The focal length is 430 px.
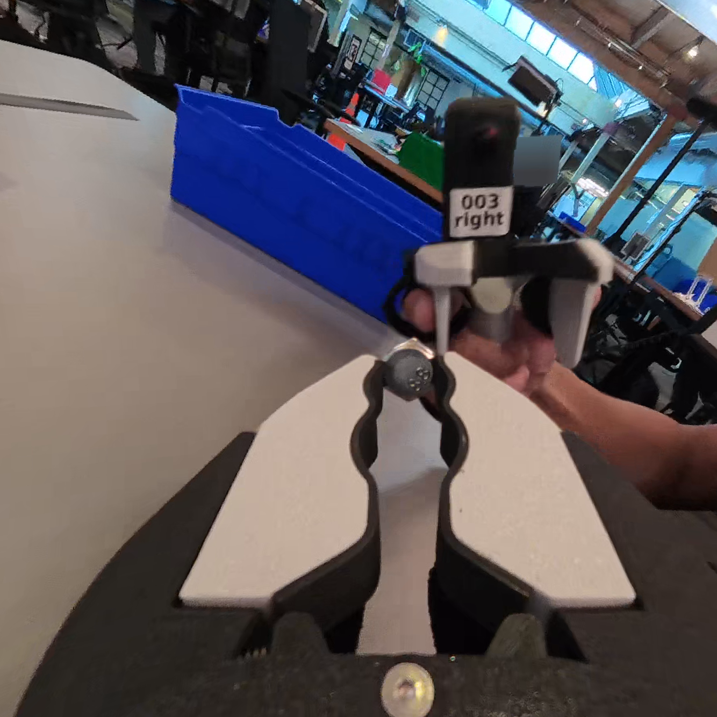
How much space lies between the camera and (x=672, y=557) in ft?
0.195

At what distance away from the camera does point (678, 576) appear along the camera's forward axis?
5.7 centimetres

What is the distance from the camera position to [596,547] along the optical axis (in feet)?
0.205

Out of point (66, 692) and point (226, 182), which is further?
point (226, 182)

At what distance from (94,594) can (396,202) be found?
61.1cm

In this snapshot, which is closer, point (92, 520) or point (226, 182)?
point (92, 520)

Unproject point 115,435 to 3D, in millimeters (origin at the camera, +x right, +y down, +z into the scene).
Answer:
(-118, 40, 230)

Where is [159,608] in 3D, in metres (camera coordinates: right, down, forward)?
(-0.027, 0.036, 0.063)

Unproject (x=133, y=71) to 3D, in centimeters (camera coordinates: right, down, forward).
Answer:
(-164.3, -212.8, 369.9)

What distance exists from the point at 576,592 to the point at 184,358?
282 mm

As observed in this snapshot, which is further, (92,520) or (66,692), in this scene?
(92,520)

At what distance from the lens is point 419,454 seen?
0.322 m

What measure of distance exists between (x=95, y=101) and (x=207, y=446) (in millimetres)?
597

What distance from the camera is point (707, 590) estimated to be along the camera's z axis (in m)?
0.055

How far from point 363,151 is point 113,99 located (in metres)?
1.231

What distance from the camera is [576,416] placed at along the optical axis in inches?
14.22

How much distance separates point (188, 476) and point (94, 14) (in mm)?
3448

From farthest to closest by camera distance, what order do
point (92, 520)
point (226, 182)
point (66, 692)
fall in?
point (226, 182), point (92, 520), point (66, 692)

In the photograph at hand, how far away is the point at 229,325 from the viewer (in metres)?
0.352

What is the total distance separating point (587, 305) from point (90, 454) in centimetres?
23.7

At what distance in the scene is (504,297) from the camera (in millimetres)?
242

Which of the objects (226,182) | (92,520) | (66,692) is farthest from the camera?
(226,182)

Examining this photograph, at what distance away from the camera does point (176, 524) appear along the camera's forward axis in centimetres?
7.6
